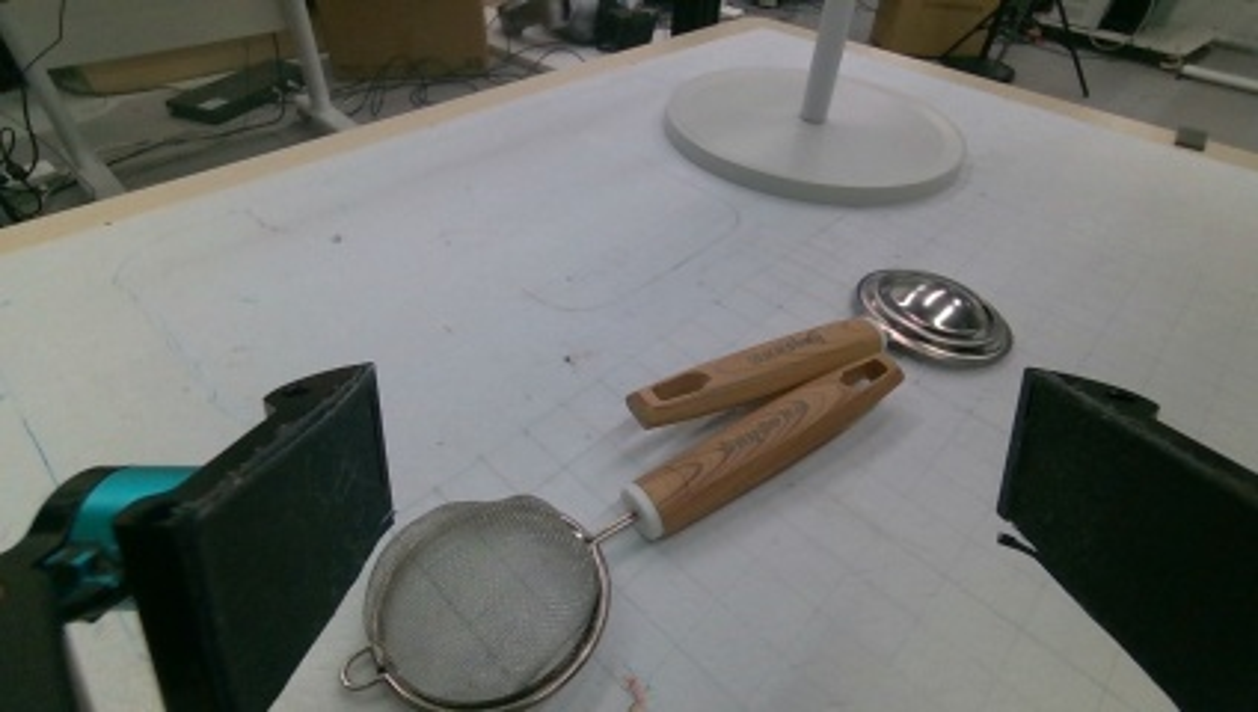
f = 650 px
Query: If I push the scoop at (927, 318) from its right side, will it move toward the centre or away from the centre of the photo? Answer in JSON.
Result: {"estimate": "toward the centre"}
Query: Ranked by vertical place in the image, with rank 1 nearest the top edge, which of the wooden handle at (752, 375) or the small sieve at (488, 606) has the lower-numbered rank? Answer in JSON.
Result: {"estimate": "the wooden handle"}
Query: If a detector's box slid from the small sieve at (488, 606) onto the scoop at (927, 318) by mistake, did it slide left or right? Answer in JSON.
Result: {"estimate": "right"}
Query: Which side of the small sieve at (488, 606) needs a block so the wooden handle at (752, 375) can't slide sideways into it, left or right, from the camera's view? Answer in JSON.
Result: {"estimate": "right"}
